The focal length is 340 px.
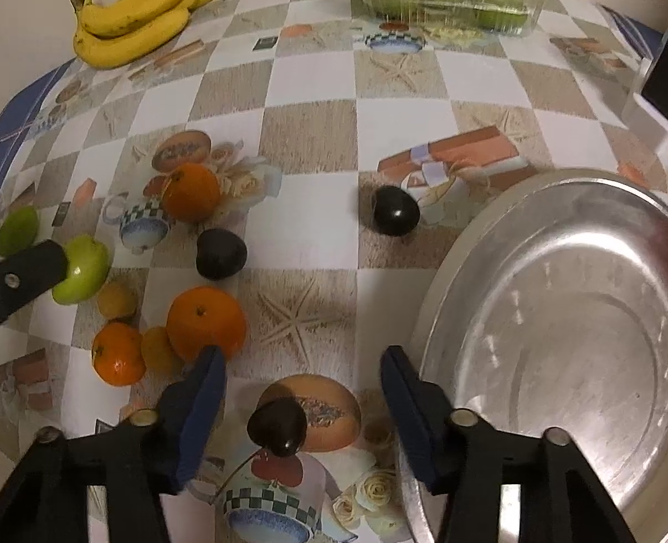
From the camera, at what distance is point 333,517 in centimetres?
13.7

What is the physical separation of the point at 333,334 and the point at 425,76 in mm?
196

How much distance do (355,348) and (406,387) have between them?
2.97 inches

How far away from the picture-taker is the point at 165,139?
234mm

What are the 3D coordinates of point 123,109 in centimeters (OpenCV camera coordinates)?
(-20.5, -16.2, 26.1)

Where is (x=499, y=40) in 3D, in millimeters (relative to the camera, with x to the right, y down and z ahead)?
(156, -205, 227)

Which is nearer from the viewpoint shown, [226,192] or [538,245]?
[538,245]

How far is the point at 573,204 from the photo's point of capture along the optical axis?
152mm

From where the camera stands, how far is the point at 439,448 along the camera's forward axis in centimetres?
7.1

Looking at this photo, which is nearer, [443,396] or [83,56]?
[443,396]

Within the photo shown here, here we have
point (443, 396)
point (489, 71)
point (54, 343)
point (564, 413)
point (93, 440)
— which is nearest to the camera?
point (93, 440)

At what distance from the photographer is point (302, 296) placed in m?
0.18

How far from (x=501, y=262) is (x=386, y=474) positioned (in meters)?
0.12

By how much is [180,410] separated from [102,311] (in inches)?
5.48

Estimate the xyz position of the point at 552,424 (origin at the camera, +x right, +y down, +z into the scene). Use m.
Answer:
(0.117, 0.079, 0.138)

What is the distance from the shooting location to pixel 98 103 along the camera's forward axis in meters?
0.28

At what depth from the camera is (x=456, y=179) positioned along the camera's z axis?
0.619ft

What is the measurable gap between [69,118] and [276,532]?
45.3cm

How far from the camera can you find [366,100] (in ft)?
0.71

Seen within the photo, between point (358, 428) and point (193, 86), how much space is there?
293 millimetres

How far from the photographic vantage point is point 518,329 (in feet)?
0.51

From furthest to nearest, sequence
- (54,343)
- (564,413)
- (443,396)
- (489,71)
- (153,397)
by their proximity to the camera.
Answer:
1. (489,71)
2. (54,343)
3. (153,397)
4. (564,413)
5. (443,396)

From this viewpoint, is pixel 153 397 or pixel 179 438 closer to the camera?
pixel 179 438
